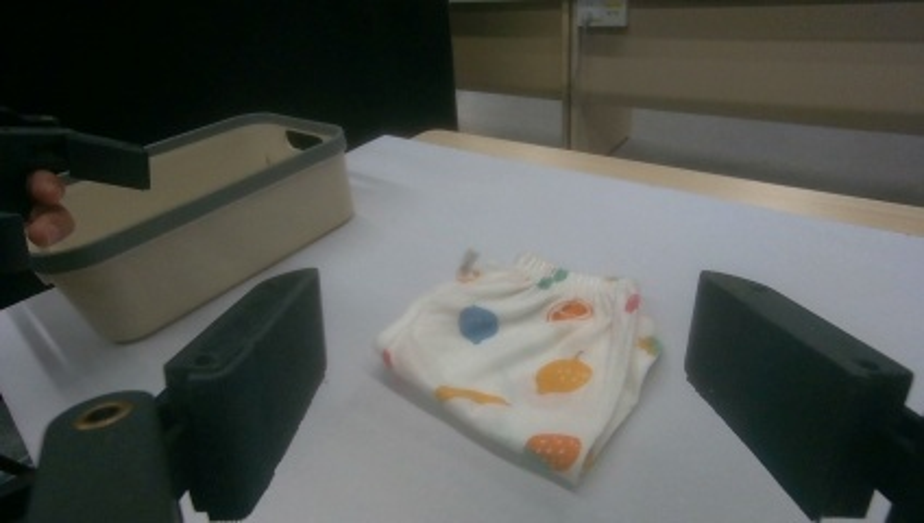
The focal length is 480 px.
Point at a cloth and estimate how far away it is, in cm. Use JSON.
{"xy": [524, 343], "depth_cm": 30.5}
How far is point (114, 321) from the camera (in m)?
0.348
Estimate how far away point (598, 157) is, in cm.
60.9
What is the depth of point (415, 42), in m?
1.333
